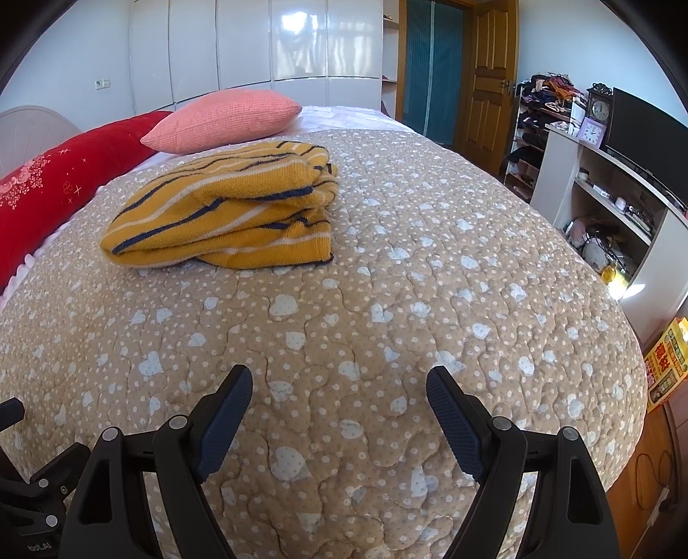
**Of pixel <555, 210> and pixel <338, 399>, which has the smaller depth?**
Pixel <338, 399>

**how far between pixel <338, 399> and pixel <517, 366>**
10.8 centimetres

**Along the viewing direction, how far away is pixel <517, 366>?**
12.8 centimetres

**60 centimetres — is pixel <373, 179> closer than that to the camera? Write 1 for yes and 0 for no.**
1

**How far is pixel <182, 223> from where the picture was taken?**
16.3 centimetres

